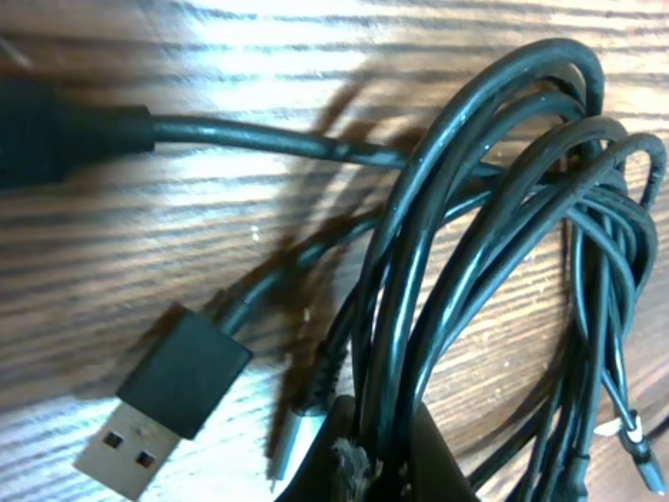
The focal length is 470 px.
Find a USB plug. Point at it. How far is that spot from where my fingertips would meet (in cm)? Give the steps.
Where the fingertips would meet: at (385, 422), depth ≈ 9.5 cm
USB plug: at (167, 392), depth ≈ 7.7 cm
Ahead = object depth − fingertip depth = 7.7 − 9.5 = -1.8 cm
Right of the fingertips ≈ -3.6 cm
Down from the fingertips ≈ -1.1 cm
Straight-line distance = √(ahead² + right² + down²) = √((-1.8)² + (-3.6)² + (-1.1)²) = 4.2 cm
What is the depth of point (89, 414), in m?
0.08
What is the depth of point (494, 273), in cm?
8.8
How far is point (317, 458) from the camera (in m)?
0.07
